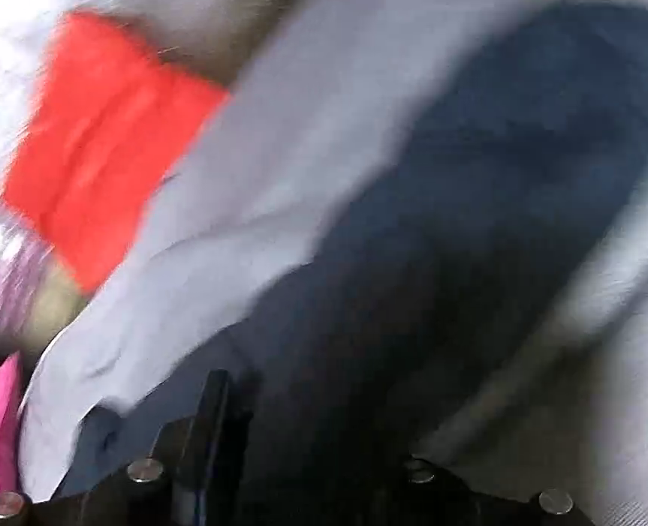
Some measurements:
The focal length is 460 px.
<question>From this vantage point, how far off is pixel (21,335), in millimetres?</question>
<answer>934 millimetres</answer>
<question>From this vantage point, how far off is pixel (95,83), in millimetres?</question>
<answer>603 millimetres</answer>
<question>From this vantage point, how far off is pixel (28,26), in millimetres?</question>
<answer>610 millimetres</answer>
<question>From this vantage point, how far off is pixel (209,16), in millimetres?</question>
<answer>721 millimetres</answer>
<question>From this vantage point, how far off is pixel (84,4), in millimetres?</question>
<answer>626 millimetres</answer>
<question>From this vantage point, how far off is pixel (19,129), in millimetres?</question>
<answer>707 millimetres</answer>
